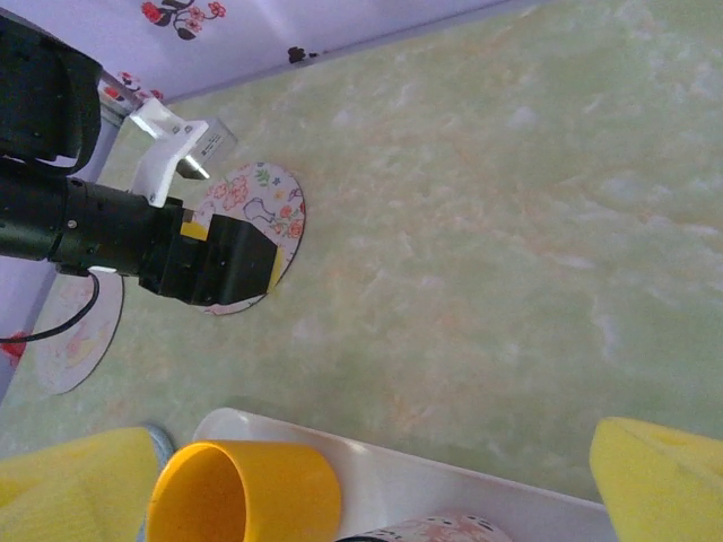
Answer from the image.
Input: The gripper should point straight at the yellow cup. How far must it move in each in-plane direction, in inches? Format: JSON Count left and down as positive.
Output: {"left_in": 3.9, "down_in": 7.5}
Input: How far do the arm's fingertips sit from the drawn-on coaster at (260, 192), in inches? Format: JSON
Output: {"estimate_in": 16.2}
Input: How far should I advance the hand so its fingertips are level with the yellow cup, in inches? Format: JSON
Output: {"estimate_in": 5.5}
